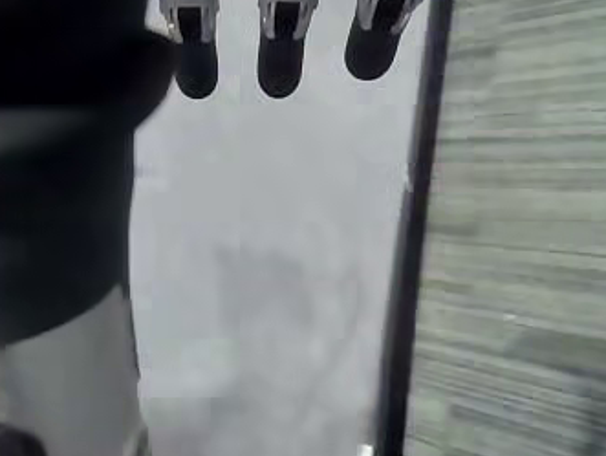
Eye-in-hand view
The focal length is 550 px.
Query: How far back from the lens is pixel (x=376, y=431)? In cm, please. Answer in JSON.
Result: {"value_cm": 57.8}
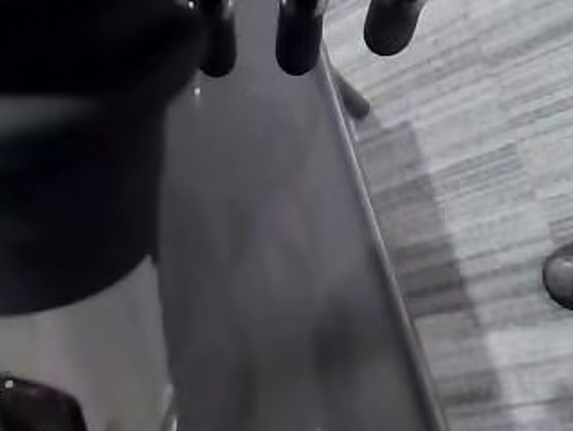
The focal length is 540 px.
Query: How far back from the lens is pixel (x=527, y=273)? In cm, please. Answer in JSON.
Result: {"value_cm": 58.0}
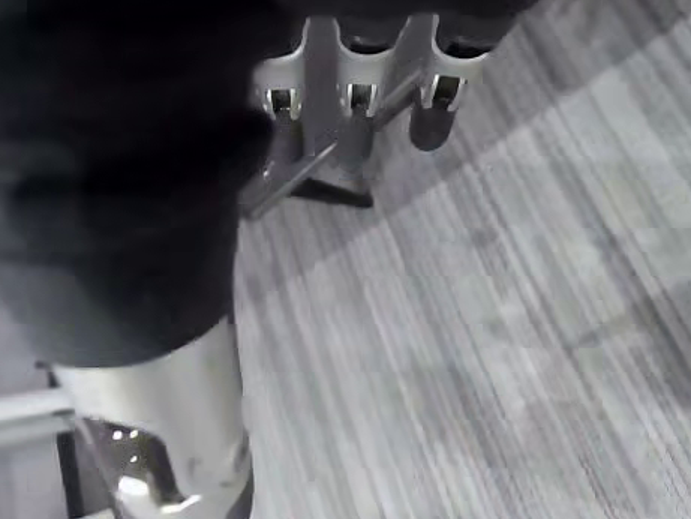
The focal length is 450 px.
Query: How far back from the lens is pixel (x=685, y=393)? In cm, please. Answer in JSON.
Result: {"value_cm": 53.0}
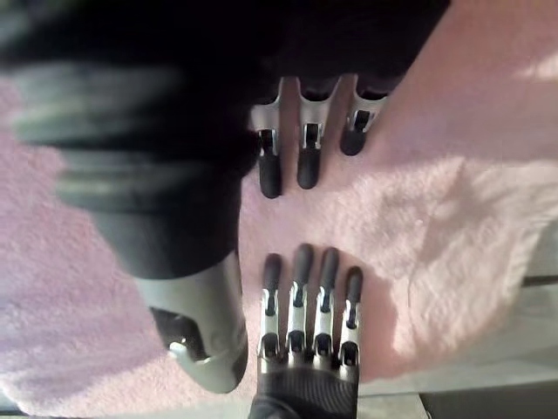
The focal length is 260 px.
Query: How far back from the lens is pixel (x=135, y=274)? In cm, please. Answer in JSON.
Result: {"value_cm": 6.3}
